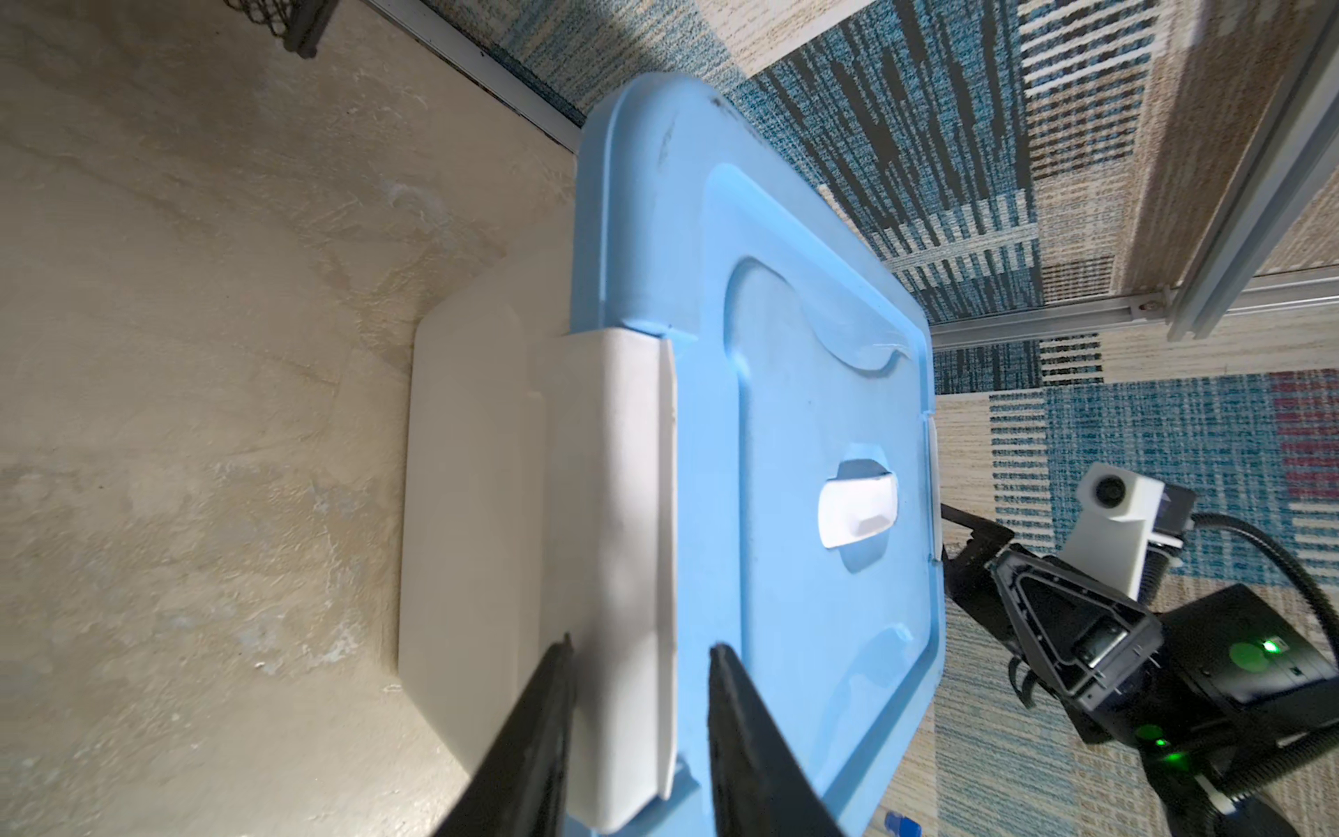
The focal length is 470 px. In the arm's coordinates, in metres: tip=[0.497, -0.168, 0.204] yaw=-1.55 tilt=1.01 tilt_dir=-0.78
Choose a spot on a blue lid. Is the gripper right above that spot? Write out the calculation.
Blue lid: pixel (718, 259)
Spot straight below the gripper: (634, 673)
Gap right in the picture ≈ 0.029 m
Gap up in the picture ≈ 0.092 m
Picture right, in the arm's axes = (cos(yaw), sin(yaw)) = (cos(-1.55), sin(-1.55)) = (0.021, -1.000)
Picture up, in the arm's axes = (-sin(yaw), cos(yaw)) = (1.000, 0.021)
Move = gap right × picture right + gap up × picture up = 0.029 × (0.021, -1.000) + 0.092 × (1.000, 0.021) = (0.093, -0.027) m
Goal = tip + move = (0.497, -0.168) + (0.093, -0.027) = (0.590, -0.195) m
Length of the move = √(0.093² + (-0.027)²) = 0.097 m
Lined up (within 0.02 m)? 0.097 ≥ 0.02, so no
